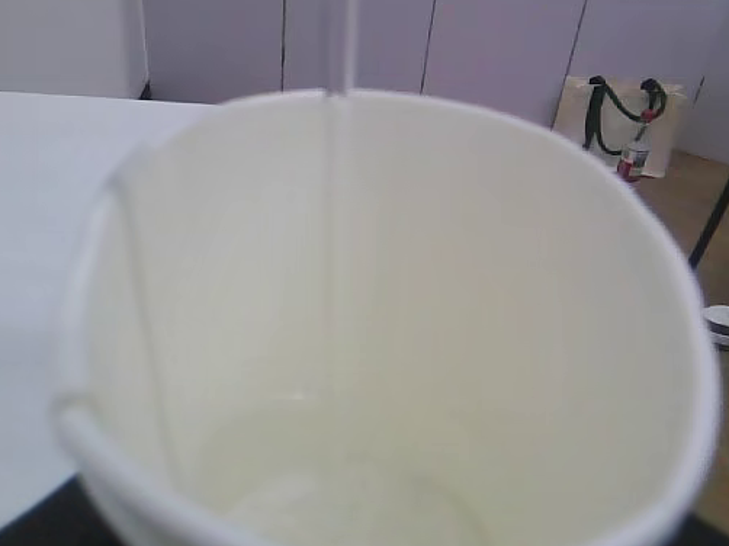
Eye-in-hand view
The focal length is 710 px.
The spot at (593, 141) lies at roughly 1.85 m from the camera.
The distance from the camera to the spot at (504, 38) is 1.66 m.
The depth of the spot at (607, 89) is 1.77 m.
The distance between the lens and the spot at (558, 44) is 1.69 m.
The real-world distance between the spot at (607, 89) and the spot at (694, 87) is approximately 0.23 m.
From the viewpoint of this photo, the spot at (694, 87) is 1.80 m away.
